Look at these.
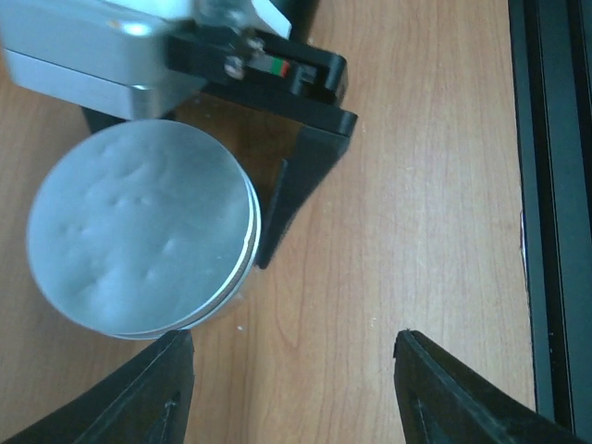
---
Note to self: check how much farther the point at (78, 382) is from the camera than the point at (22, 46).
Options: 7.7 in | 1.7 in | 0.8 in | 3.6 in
3.6 in
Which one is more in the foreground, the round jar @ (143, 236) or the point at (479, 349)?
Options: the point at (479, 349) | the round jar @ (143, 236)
the round jar @ (143, 236)
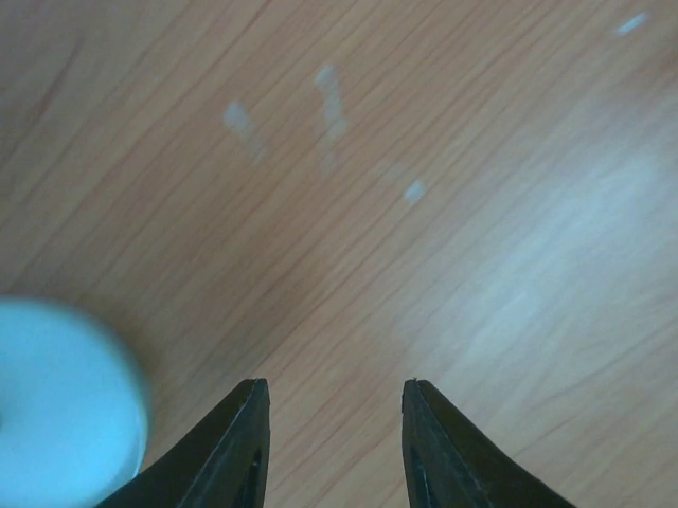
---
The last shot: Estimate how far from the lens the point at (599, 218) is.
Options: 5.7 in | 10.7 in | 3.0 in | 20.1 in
5.7 in
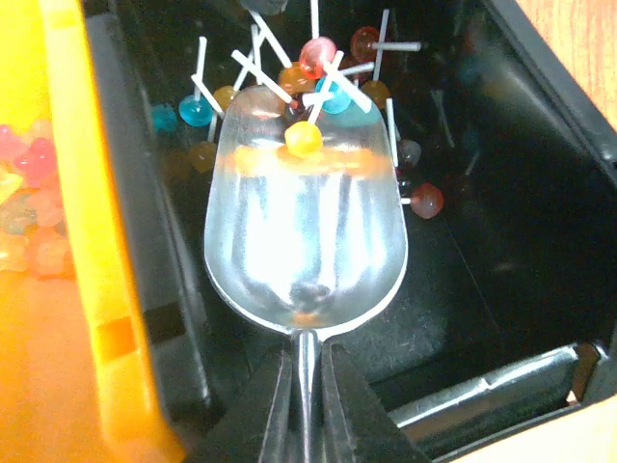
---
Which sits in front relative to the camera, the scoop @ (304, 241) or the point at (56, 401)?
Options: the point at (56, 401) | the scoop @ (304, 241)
the scoop @ (304, 241)
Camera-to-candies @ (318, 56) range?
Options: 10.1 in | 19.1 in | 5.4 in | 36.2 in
5.4 in
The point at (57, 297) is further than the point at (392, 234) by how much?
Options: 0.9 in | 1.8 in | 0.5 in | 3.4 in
1.8 in
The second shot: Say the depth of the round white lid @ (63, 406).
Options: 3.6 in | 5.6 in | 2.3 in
5.6 in
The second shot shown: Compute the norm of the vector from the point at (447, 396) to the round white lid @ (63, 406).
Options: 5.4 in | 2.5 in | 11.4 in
5.4 in
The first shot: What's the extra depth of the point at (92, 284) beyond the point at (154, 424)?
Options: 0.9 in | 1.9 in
1.9 in
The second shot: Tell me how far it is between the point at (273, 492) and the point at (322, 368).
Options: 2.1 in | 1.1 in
2.1 in
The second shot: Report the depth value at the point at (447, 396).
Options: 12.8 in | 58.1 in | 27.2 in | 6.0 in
6.0 in
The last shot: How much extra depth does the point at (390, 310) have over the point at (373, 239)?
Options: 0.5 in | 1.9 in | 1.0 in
1.9 in
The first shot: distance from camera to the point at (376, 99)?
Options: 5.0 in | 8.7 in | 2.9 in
8.7 in
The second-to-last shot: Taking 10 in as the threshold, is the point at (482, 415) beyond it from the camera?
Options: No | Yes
No
